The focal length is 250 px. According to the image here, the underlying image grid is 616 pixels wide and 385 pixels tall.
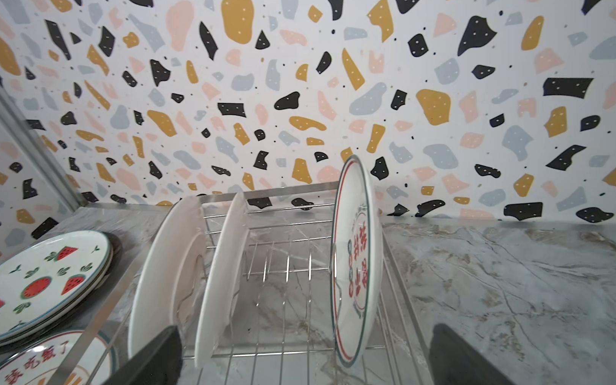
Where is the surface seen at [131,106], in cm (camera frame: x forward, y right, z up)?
(50.5, -35.2, 16.1)

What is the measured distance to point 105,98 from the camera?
0.508 m

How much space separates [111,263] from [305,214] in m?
0.354

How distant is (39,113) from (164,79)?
347mm

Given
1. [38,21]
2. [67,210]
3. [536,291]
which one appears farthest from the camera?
[67,210]

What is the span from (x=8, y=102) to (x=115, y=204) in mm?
284

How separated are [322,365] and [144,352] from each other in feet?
0.890

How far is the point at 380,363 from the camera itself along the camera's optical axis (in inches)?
11.42

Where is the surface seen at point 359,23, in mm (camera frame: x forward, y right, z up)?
(356, 72, 221)

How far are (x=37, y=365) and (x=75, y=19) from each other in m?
0.497

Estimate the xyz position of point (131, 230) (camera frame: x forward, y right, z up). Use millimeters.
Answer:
(551, -385, -77)

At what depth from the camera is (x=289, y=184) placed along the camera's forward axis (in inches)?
20.88

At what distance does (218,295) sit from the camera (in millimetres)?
221

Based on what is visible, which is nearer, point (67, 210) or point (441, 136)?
point (441, 136)

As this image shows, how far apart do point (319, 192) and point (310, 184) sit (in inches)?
0.97

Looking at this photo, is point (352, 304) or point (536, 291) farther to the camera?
point (536, 291)

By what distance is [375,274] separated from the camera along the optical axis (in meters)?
0.183

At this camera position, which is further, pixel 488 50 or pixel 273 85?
pixel 273 85

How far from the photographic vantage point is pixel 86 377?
32.1cm

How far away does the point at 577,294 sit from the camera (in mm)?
323

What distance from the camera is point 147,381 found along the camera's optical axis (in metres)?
0.073

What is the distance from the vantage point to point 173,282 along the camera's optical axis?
24.8 centimetres

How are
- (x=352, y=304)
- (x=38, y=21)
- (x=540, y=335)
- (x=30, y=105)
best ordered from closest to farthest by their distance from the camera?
(x=352, y=304), (x=540, y=335), (x=38, y=21), (x=30, y=105)
